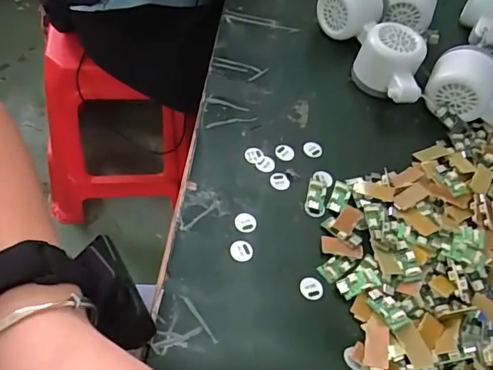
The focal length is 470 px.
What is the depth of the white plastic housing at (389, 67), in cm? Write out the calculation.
Edge pixels: (394, 22), (394, 102)
True size ≈ 8.0 cm
Size in pixels = 102 − 22 = 80 px
Distance = focal length × true size ÷ size in pixels = 470 × 8.0 ÷ 80 = 47.0 cm
